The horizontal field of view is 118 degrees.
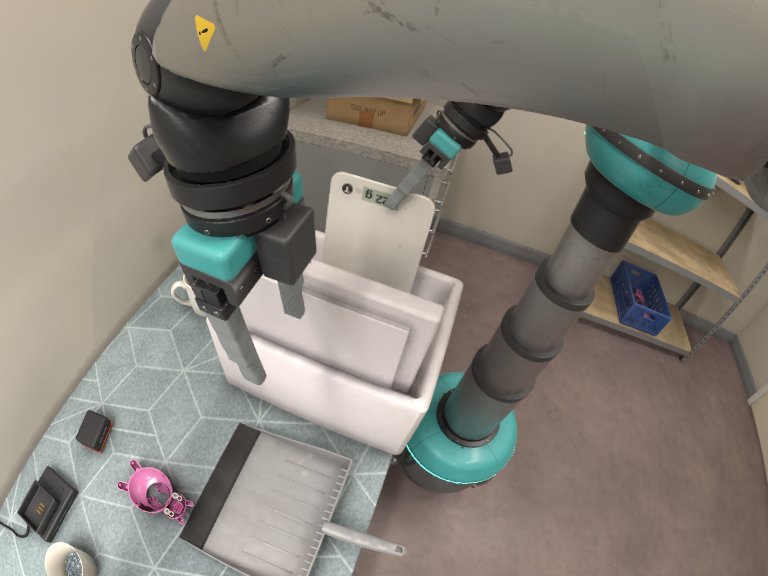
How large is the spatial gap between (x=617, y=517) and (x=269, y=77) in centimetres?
178.5

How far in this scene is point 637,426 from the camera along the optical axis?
4.810 ft

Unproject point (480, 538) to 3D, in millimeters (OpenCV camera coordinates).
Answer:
(341, 886, 1078)

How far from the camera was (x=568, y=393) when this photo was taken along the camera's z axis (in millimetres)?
1567

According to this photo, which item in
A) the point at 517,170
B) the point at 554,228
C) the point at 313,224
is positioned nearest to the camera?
the point at 313,224

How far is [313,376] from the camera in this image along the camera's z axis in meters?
0.511

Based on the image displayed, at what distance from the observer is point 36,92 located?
325mm

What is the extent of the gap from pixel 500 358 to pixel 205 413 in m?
0.585

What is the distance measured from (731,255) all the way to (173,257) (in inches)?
113.76

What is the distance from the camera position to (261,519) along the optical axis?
0.496 metres

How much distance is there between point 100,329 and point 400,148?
926 millimetres

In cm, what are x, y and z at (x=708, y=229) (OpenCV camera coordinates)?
(195.9, -35.3, 162.2)

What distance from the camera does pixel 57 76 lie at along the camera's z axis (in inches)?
13.73

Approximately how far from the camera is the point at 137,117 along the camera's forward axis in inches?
22.15

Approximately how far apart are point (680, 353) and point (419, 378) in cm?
214.8

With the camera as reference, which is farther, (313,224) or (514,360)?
(514,360)

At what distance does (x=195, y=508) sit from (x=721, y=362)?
3088mm

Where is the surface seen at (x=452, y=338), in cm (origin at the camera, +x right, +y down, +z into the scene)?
(31.9, 23.6, 170.3)

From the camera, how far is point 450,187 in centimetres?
205.9

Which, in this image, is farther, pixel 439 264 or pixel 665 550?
pixel 439 264

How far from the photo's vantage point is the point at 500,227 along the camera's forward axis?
2132 mm

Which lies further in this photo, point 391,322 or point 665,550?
point 665,550

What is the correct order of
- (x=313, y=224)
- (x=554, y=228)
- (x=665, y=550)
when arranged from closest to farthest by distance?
(x=313, y=224)
(x=665, y=550)
(x=554, y=228)
